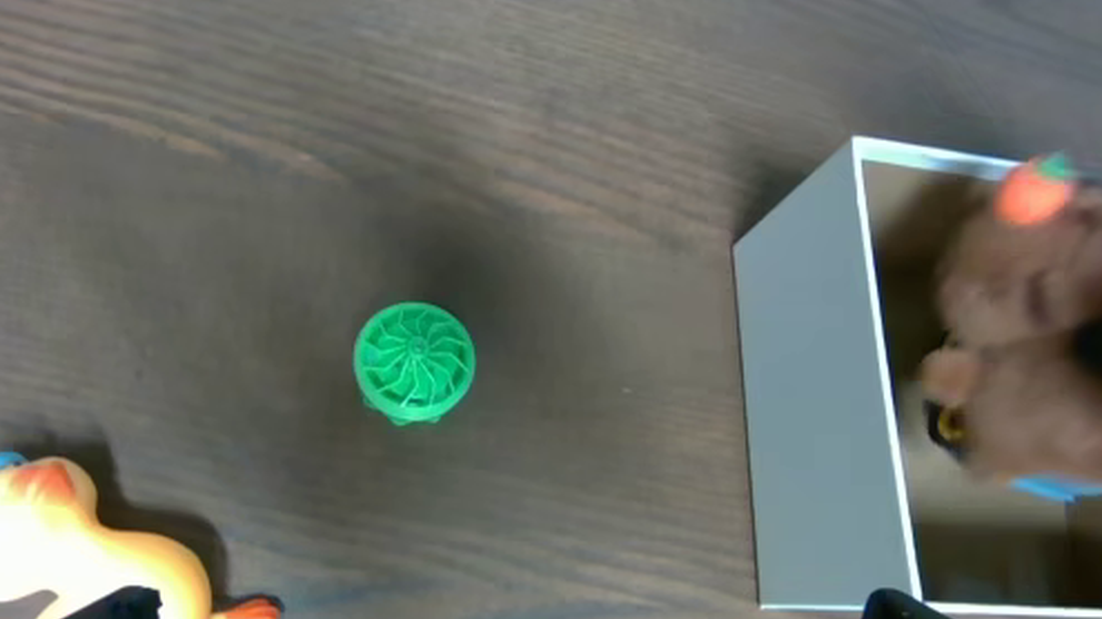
**Question:** Suppose a light puff of air blows the yellow duck toy located at (12, 539) slightly toward the camera's left. Do the yellow duck toy located at (12, 539) and the green round toy located at (412, 341) end up closer together or further apart?
**Answer:** further apart

**Question:** To slip past the box located at (873, 513) without contact, should the gripper travel along the left or right part of the frame?
**Answer:** left

**Question:** If the right half of the photo were blacked out, could you still see the yellow duck toy located at (12, 539)?
**Answer:** yes

**Question:** In a y-up frame laid over the photo, is the y component of the offset vector from the green round toy located at (412, 341) toward the yellow duck toy located at (12, 539) negative or positive?
**Answer:** negative

